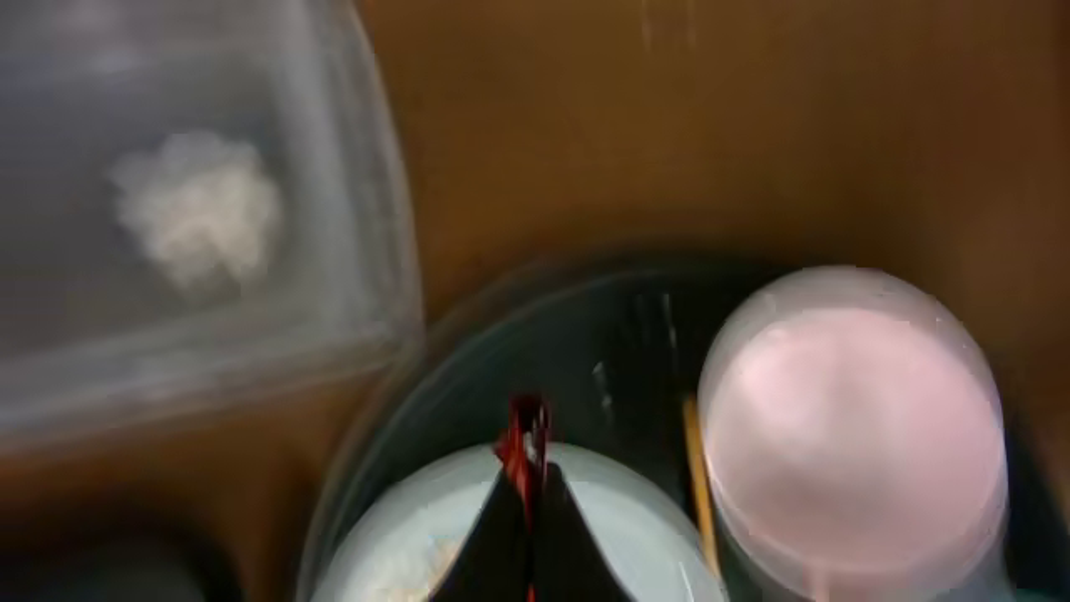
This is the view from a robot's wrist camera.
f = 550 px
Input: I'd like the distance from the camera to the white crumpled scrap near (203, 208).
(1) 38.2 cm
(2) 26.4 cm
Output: (2) 26.4 cm
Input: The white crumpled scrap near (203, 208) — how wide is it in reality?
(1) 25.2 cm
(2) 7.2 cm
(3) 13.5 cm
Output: (2) 7.2 cm
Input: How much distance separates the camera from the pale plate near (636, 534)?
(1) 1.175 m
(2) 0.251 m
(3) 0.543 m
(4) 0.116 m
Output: (2) 0.251 m
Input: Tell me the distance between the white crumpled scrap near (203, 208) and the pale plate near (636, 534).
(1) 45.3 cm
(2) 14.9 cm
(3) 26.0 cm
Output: (3) 26.0 cm
